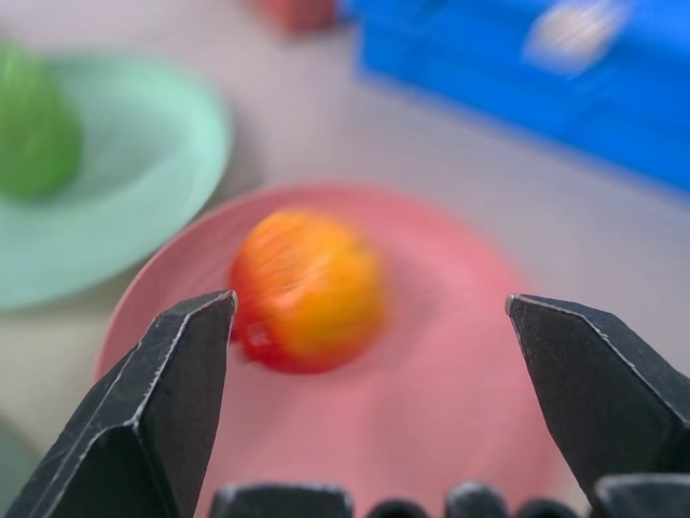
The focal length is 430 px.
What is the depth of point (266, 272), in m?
0.160
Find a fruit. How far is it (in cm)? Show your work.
Position in the image: (305, 275)
Edge pixels: (300, 210), (313, 372)
Apparent size = sqrt((313 - 300)**2 + (372 - 210)**2) = 163 px
Actual size ~ 6.5 cm
Depth = focal length * actual size / apparent size = 430 * 6.5 / 163 = 17.1 cm
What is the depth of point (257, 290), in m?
0.159
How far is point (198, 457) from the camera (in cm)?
7.4
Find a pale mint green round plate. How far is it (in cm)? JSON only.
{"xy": [156, 126], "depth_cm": 27.3}
